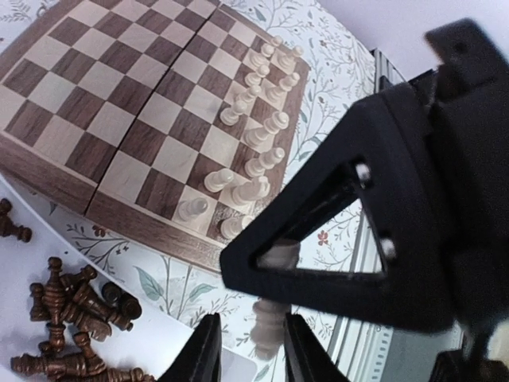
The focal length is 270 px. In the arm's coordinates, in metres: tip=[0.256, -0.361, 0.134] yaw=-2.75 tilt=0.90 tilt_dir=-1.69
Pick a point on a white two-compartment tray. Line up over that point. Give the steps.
White two-compartment tray: at (151, 346)
Where the gripper would land: (169, 295)
Error right in the image ≈ -0.016 m
Error up in the image ≈ -0.043 m
Image right, in the arm's axes = (cos(yaw), sin(yaw)) = (cos(-2.75), sin(-2.75)) = (-0.924, -0.382)
Image up, in the arm's axes = (-sin(yaw), cos(yaw)) = (0.382, -0.924)
Move = error right × image right + error up × image up = -0.016 × (-0.924, -0.382) + (-0.043) × (0.382, -0.924) = (-0.002, 0.046) m
Target = tip + move = (0.256, -0.361) + (-0.002, 0.046) = (0.254, -0.315) m
Length of the move = √((-0.002)² + 0.046²) = 0.046 m
Lined up before the move (within 0.02 m)? 0.046 ≥ 0.02, so no
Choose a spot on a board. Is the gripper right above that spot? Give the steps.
Board: at (153, 143)
Where the gripper would land: (169, 295)
Error right in the image ≈ -0.028 m
Error up in the image ≈ 0.114 m
Image right, in the arm's axes = (cos(yaw), sin(yaw)) = (cos(-2.75), sin(-2.75)) = (-0.924, -0.382)
Image up, in the arm's axes = (-sin(yaw), cos(yaw)) = (0.382, -0.924)
Move = error right × image right + error up × image up = -0.028 × (-0.924, -0.382) + 0.114 × (0.382, -0.924) = (0.069, -0.095) m
Target = tip + move = (0.256, -0.361) + (0.069, -0.095) = (0.325, -0.456) m
Length of the move = √(0.069² + (-0.095)²) = 0.117 m
Lined up (within 0.02 m)? 0.117 ≥ 0.02, so no
